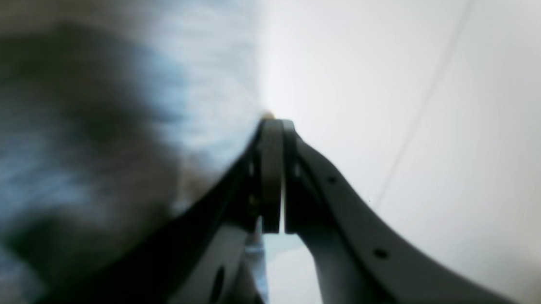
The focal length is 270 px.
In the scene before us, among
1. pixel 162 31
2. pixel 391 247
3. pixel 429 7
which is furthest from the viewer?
pixel 429 7

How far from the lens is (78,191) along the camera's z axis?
90 millimetres

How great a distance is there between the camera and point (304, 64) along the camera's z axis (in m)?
0.11

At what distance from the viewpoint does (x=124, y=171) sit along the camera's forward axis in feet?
0.31

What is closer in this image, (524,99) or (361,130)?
(361,130)

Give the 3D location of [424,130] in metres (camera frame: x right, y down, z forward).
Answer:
(0.088, -0.012, 0.150)

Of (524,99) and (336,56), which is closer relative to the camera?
(336,56)

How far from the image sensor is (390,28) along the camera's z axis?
0.12 metres

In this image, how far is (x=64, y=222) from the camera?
0.09m

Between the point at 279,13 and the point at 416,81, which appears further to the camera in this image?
the point at 416,81

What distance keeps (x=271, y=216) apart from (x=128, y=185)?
5.3cm

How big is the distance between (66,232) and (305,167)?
0.09 meters

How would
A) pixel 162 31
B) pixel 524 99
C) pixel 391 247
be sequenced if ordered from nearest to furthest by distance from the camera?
pixel 391 247, pixel 162 31, pixel 524 99

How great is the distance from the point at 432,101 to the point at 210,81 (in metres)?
0.12

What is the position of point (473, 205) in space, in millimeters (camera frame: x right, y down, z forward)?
(161, 42, 204)

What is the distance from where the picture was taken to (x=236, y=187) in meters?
0.08

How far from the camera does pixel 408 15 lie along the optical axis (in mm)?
119

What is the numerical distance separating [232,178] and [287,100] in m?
0.04

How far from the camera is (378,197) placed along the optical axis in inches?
6.06

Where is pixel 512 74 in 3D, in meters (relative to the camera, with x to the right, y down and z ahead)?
(0.156, -0.050, 0.166)

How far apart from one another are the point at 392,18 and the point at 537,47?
0.431 feet

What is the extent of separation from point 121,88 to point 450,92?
16.2 cm

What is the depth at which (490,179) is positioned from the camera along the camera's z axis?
0.20 metres
